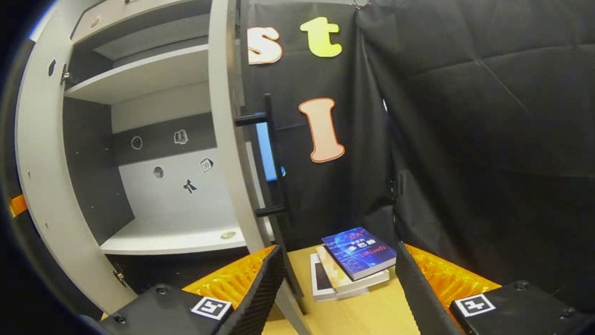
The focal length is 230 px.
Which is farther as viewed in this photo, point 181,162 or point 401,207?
point 401,207

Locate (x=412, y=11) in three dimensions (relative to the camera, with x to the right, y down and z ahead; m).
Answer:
(0.400, -0.670, 0.584)

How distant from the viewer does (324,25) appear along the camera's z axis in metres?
0.924

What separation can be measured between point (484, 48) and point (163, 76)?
0.828 m

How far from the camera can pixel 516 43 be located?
28.2 centimetres

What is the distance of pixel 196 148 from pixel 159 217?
0.896 ft

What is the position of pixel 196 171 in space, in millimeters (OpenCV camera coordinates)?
(-291, 16, 608)

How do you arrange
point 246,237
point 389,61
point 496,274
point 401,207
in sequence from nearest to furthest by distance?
point 246,237, point 496,274, point 389,61, point 401,207

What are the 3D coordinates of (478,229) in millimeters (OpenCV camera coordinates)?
(616, 264, 588)

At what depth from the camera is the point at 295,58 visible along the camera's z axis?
912 millimetres

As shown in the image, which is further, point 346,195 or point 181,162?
point 346,195

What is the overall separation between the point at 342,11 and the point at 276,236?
121.9 cm

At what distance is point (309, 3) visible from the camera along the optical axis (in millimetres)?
892

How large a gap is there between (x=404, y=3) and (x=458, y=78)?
44.5 cm

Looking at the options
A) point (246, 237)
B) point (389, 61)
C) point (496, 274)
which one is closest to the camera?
point (246, 237)

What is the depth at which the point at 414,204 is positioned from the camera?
93.5 centimetres

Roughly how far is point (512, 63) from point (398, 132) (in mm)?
630

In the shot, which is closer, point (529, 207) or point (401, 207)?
point (529, 207)

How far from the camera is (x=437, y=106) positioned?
0.652m

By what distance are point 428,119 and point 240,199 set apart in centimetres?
79.2

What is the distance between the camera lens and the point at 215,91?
15.6 centimetres

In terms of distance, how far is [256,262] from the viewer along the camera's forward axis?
12.7cm

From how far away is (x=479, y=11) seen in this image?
0.336m
